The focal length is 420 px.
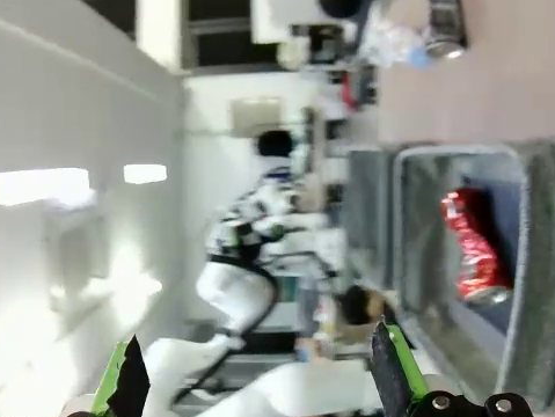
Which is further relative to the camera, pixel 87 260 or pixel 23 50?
pixel 87 260

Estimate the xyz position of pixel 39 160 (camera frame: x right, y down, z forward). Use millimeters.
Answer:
(-1530, -331, 2437)

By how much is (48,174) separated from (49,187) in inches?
3.41

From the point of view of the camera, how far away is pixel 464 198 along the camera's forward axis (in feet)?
1.397

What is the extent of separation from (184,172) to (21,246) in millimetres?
3411

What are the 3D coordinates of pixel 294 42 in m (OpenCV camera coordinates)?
(0.210, -1.807, 4.371)

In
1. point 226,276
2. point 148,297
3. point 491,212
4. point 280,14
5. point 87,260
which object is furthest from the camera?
point 280,14

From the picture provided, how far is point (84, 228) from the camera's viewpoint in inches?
118.56

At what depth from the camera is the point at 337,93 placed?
479.2cm

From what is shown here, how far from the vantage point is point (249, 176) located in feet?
18.018

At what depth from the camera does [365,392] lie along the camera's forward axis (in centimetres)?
79.5

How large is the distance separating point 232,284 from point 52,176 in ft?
7.218

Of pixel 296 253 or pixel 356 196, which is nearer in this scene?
pixel 356 196

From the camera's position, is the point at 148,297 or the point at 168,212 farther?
the point at 168,212

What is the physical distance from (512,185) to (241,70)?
547.0 cm

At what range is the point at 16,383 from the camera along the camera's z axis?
1.966 meters

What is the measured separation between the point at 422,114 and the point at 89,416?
0.671 m

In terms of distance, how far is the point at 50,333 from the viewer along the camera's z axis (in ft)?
7.907

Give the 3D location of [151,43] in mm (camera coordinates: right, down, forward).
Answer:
(-1632, -2210, 5153)

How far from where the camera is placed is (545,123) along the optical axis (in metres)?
0.323

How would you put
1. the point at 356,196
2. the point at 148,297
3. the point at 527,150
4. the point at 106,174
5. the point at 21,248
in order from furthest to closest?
the point at 148,297
the point at 106,174
the point at 21,248
the point at 356,196
the point at 527,150

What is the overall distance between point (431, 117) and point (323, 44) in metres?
4.126

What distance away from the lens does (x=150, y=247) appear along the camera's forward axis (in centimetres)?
440.3
